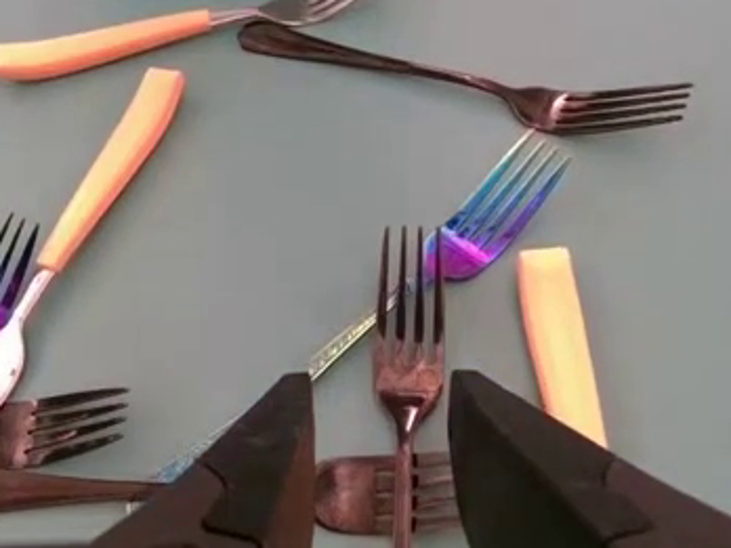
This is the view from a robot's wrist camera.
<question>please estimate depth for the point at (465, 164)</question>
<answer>29.6 centimetres.</answer>
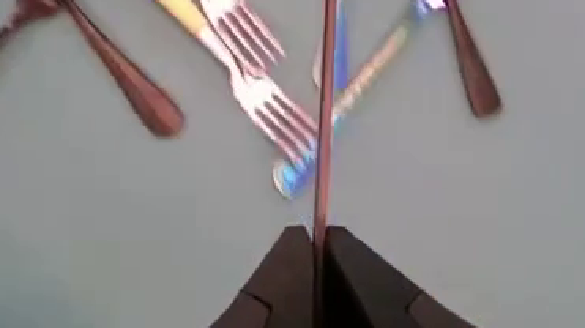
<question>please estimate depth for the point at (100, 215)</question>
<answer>27.0 centimetres.</answer>
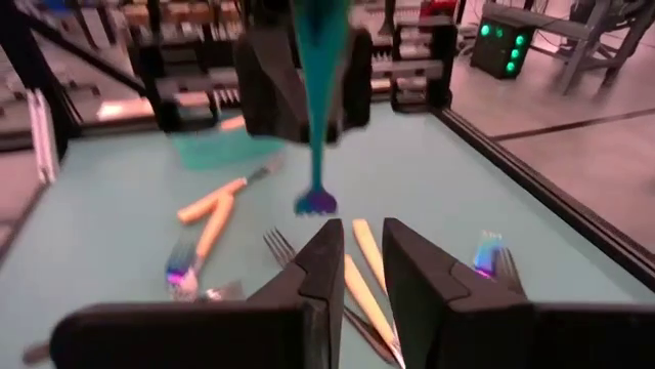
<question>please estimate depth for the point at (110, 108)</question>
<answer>71.3 centimetres.</answer>
